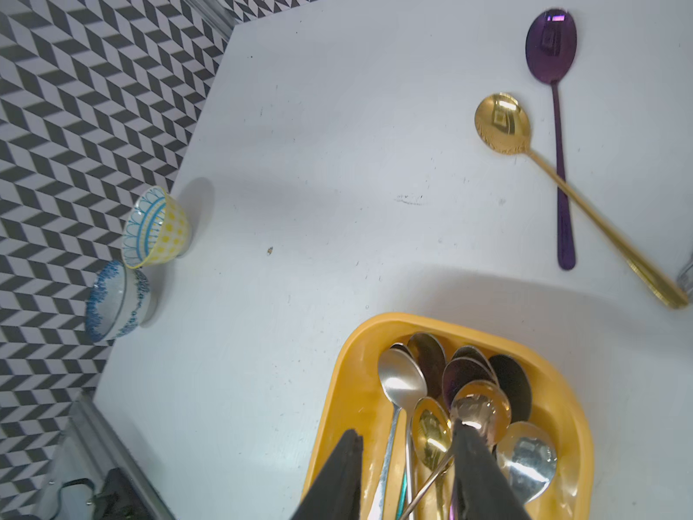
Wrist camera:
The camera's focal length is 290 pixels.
point-to-point distance the storage box at (358, 360)–the spoons at (399, 382) (metres): 0.03
the table at (313, 135) z-depth (metres): 0.40
the storage box at (358, 360) depth value (metres): 0.22
depth to the spoons at (399, 382) (metres): 0.21
the point at (115, 68) compared to the point at (163, 433), nearer: point at (163, 433)
dist the point at (455, 441) to the point at (684, 441) (metres): 0.19
the point at (682, 492) camera depth (metres): 0.14
